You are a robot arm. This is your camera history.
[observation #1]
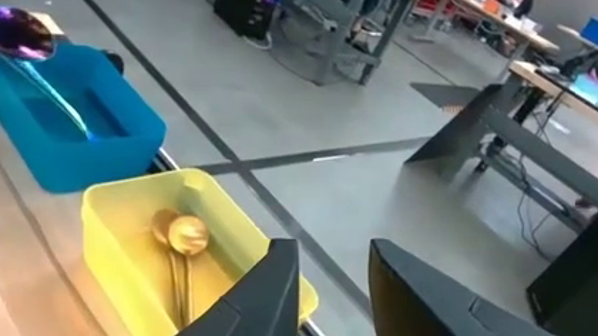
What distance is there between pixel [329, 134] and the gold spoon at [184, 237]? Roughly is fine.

About 2.4 m

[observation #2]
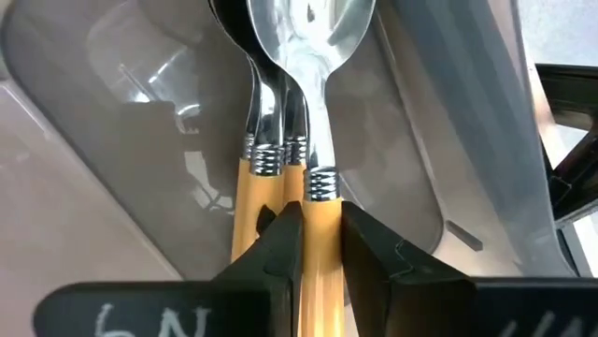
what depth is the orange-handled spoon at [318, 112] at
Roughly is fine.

About 0.1 m

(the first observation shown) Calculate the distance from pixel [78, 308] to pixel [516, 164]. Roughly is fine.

About 3.0 m

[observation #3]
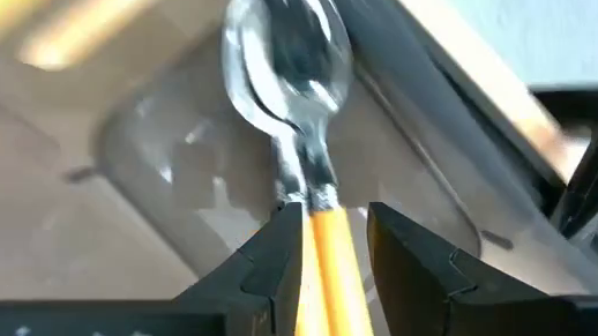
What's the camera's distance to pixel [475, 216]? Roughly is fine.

About 0.2 m

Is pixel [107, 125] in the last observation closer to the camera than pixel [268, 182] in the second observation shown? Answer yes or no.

No

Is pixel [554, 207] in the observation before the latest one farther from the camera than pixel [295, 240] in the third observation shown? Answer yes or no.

Yes

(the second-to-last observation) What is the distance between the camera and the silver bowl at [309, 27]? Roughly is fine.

About 0.1 m

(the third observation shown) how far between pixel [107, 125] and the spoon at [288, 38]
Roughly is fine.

About 0.1 m

